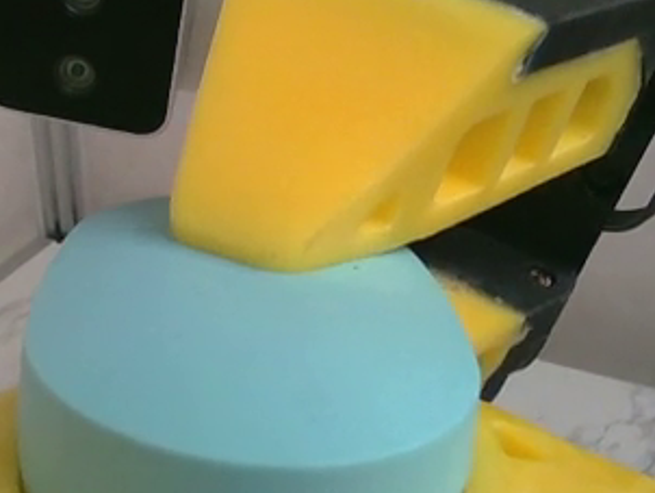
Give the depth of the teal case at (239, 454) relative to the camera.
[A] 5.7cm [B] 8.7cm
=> [A] 5.7cm
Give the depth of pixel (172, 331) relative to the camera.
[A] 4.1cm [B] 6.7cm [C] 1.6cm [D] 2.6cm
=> [B] 6.7cm
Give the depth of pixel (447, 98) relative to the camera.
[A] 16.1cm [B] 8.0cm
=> [B] 8.0cm
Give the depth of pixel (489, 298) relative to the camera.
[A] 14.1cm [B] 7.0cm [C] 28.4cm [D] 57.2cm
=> [A] 14.1cm
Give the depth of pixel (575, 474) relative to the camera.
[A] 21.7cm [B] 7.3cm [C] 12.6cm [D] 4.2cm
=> [B] 7.3cm
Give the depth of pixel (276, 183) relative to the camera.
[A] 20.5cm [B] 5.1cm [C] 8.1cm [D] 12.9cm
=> [C] 8.1cm
